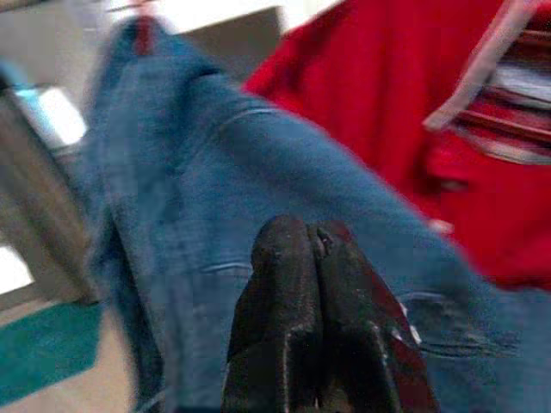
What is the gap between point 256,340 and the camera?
0.196ft

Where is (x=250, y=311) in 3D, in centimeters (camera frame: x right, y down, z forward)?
(-0.6, 1.9, 6.6)

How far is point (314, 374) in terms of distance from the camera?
6.3 cm

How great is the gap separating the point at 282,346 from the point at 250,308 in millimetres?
12

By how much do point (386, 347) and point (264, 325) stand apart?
0.021 m

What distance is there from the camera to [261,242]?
3.11 inches

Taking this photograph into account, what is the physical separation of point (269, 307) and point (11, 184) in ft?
3.748

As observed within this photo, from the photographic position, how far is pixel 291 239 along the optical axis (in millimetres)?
76

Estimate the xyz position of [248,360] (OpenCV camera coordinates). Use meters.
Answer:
(-0.005, 0.025, 0.059)

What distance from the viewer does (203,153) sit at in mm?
170

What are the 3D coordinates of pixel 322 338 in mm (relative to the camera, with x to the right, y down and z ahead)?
(8, 23, 63)

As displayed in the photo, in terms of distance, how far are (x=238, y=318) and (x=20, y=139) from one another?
1.103 meters

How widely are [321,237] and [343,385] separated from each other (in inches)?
1.20

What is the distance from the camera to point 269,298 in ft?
0.208

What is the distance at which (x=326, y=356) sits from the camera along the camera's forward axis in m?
0.064

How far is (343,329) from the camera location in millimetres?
61

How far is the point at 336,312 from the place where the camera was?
6.3cm
